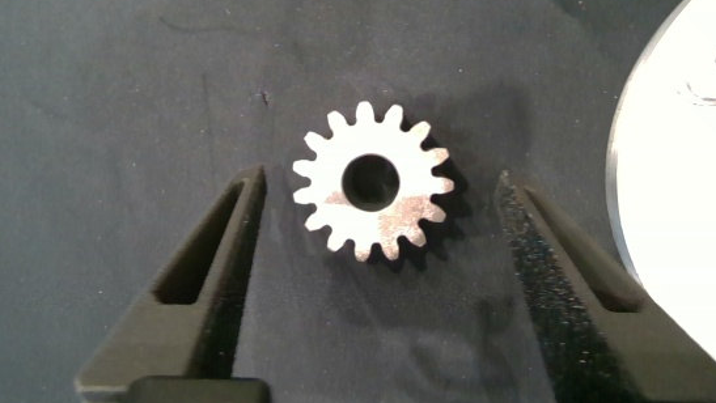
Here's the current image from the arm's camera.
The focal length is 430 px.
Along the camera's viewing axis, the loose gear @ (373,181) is 132 millimetres out.
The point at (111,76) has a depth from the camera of 138 millimetres.
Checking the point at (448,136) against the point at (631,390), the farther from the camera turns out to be the point at (448,136).
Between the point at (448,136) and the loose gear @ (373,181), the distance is 27 millimetres.
